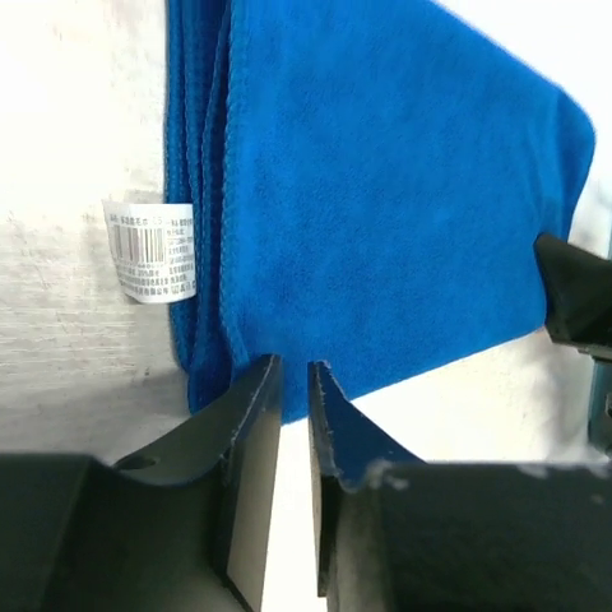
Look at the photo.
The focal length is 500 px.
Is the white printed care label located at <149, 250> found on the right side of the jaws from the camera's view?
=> no
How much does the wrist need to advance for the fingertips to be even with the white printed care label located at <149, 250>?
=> 12 millimeters
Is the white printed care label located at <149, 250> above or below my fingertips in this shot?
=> above
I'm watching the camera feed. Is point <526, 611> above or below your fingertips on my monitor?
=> below
